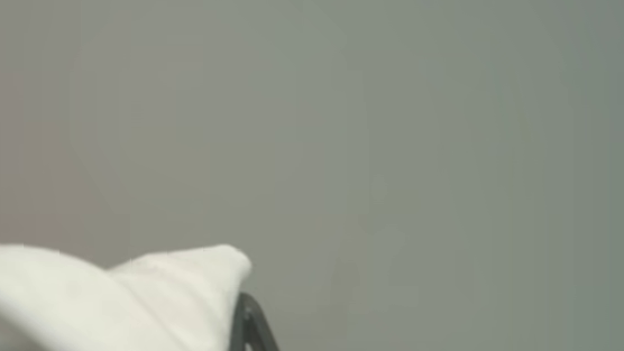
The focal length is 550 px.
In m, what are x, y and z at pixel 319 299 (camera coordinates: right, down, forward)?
(0.004, 0.059, 0.260)

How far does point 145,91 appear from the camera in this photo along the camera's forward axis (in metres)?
0.208

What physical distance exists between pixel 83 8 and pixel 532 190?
0.642 feet

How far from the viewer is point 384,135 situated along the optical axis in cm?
23.4

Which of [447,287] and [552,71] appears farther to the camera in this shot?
[447,287]

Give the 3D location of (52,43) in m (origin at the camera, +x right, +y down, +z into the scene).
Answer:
(-0.094, -0.049, 0.195)

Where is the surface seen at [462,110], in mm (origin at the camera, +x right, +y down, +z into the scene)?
(57, -24, 237)

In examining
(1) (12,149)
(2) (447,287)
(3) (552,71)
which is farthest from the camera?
(2) (447,287)

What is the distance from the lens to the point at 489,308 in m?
0.280

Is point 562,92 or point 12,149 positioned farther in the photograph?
point 562,92

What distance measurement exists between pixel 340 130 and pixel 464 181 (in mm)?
59

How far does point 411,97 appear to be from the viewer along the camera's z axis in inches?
9.08

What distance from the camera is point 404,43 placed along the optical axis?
222mm

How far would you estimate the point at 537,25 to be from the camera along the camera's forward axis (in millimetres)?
230

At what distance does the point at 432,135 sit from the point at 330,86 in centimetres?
4.7

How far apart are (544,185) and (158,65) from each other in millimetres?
169

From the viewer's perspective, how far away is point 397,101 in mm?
230

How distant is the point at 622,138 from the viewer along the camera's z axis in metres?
0.255

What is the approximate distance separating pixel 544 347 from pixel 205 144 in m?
0.203

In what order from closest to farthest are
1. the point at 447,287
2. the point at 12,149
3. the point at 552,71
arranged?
the point at 12,149, the point at 552,71, the point at 447,287

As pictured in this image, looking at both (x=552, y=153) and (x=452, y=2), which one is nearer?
(x=452, y=2)

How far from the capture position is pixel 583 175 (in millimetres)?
259

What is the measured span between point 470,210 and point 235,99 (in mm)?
114
